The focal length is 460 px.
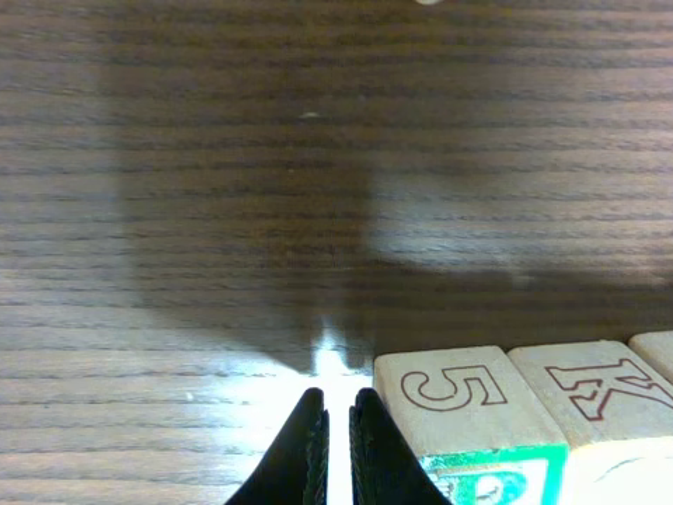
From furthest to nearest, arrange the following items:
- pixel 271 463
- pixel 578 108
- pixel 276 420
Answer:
1. pixel 276 420
2. pixel 578 108
3. pixel 271 463

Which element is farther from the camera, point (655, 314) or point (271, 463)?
point (655, 314)

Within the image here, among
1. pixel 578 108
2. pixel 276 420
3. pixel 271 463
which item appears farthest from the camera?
pixel 276 420

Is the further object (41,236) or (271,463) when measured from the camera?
(41,236)

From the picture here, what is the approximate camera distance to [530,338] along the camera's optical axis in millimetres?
105

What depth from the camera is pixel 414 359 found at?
3.92 inches

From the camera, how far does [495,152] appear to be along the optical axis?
88 millimetres

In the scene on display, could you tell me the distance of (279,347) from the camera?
0.101 meters

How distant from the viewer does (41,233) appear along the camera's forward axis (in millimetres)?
87

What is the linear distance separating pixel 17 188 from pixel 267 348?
0.189 ft

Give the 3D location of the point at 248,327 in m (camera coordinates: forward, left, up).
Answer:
(0.098, 0.019, -0.016)

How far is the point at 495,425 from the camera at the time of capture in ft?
0.266

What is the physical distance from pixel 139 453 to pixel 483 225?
0.096m

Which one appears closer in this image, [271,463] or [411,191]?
[271,463]

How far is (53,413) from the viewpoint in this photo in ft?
0.338

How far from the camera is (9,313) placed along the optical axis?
9.3 centimetres

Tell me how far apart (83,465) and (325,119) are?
100 mm

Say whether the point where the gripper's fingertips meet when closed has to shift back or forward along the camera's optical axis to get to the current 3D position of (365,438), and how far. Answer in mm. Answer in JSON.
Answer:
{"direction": "back", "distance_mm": 21}

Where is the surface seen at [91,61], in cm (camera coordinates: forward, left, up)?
(7.7, 4.2, 3.3)

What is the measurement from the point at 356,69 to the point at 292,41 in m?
0.012

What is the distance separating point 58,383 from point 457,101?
10.3 centimetres

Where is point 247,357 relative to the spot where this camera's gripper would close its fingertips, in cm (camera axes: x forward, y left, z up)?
(0.6, 1.8, 1.1)

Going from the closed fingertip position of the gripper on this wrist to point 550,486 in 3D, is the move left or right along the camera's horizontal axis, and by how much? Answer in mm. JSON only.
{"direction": "right", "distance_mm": 39}

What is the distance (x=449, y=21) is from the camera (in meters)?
0.079

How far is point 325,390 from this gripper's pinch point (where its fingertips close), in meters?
0.011

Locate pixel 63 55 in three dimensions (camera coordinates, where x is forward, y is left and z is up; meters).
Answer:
(0.076, 0.046, 0.033)

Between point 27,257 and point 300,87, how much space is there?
63mm
